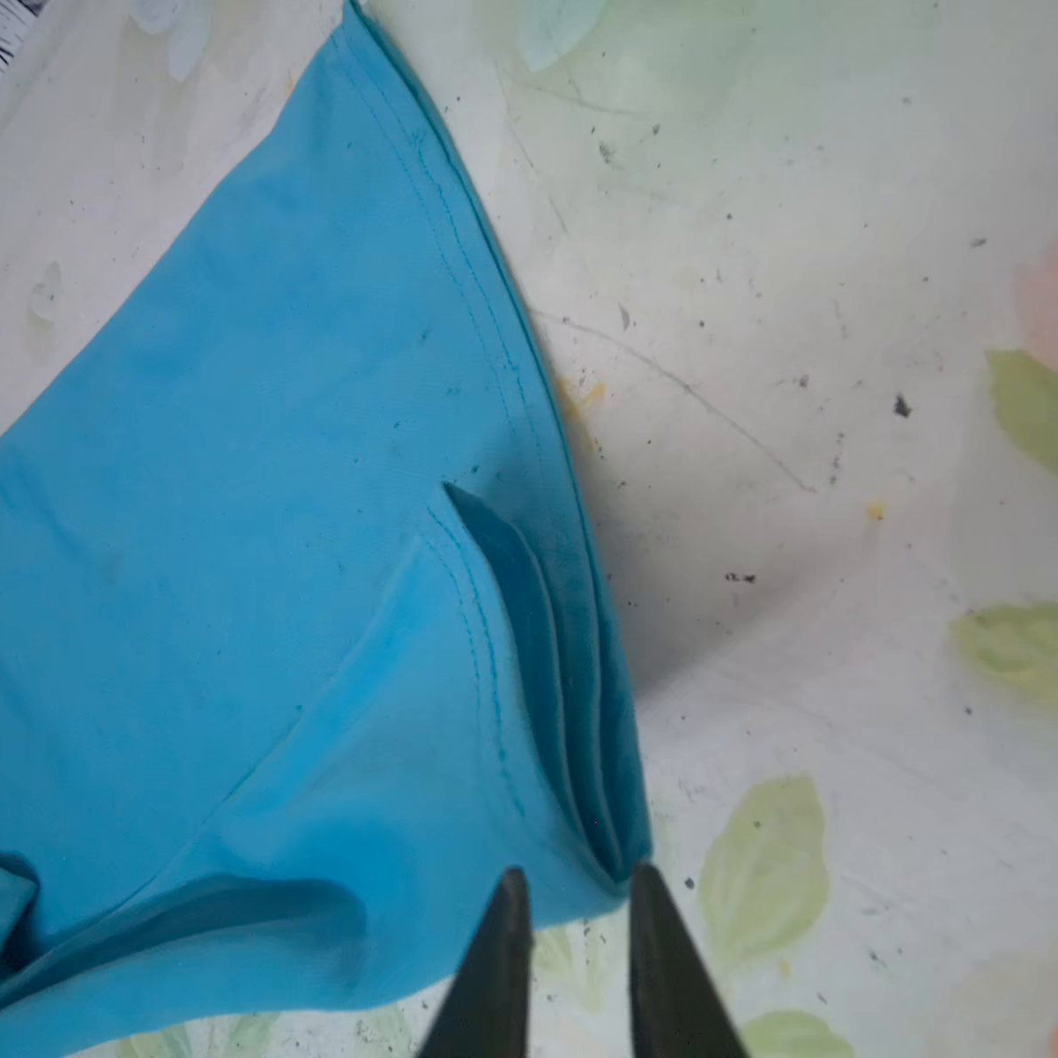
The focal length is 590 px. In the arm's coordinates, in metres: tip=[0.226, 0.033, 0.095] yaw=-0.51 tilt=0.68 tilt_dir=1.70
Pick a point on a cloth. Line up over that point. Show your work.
Cloth: pixel (245, 685)
Where the gripper would land: (705, 760)
Offset right in the picture ≈ -0.196 m
Offset up in the picture ≈ 0.010 m
Picture right, in the arm's axes = (cos(yaw), sin(yaw)) = (cos(-0.51), sin(-0.51)) = (0.873, -0.488)
Picture up, in the arm's axes = (-sin(yaw), cos(yaw)) = (0.488, 0.873)
Move = offset right * picture right + offset up * picture up = -0.196 * (0.873, -0.488) + 0.010 * (0.488, 0.873) = (-0.166, 0.104) m
Goal = tip + move = (0.226, 0.033) + (-0.166, 0.104) = (0.060, 0.137) m
Distance to move = sqrt((-0.166)^2 + 0.104^2) = 0.196 m
Already lined up (within 0.02 m)? 0.196 >= 0.02, so no
